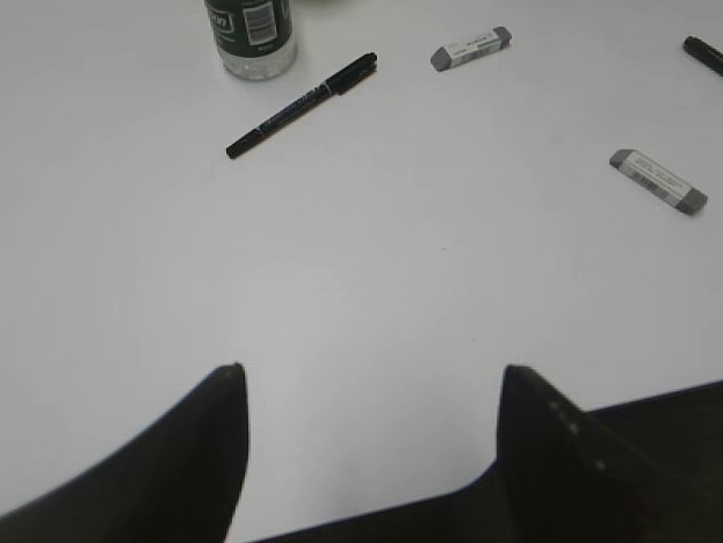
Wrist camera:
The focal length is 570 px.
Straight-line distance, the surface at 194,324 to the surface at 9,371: 4.3 inches.
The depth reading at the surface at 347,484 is 12.4 inches.
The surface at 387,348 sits 13.7 inches from the camera.
